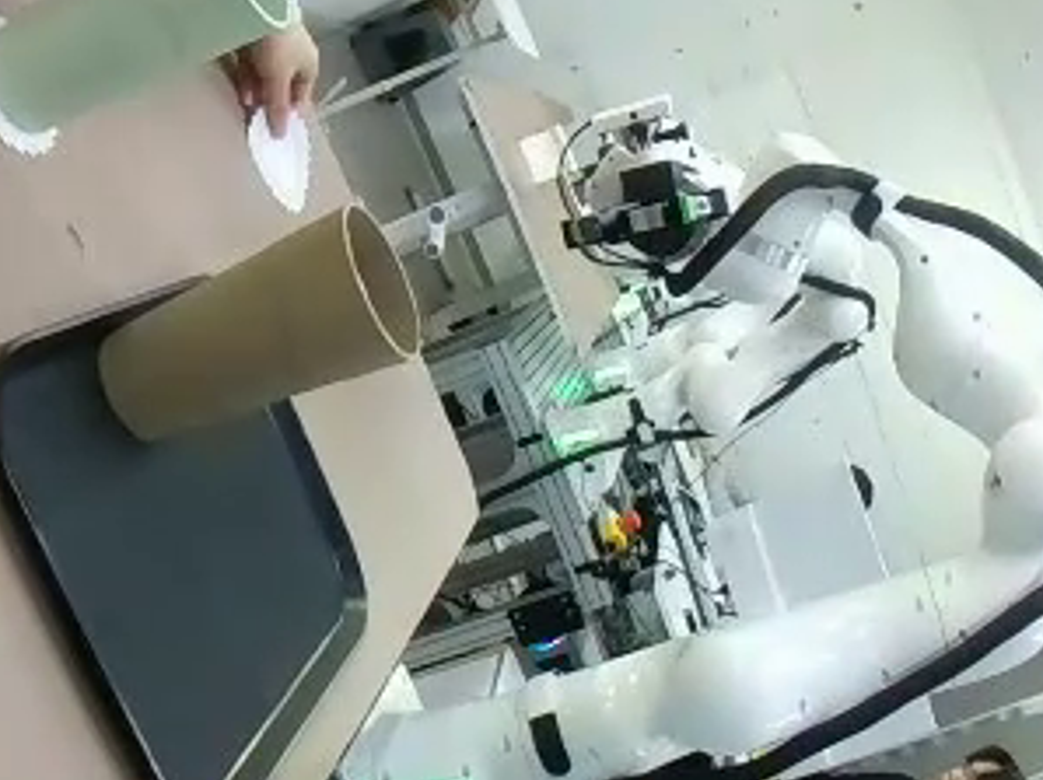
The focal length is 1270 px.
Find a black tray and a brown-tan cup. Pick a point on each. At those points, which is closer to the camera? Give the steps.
Black tray: pixel (201, 564), depth ≈ 69.3 cm
Brown-tan cup: pixel (316, 313), depth ≈ 60.1 cm
Depths: 60.1 < 69.3
Closer: brown-tan cup
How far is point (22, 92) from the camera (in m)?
0.638
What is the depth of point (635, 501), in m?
2.885
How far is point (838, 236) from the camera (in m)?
1.212
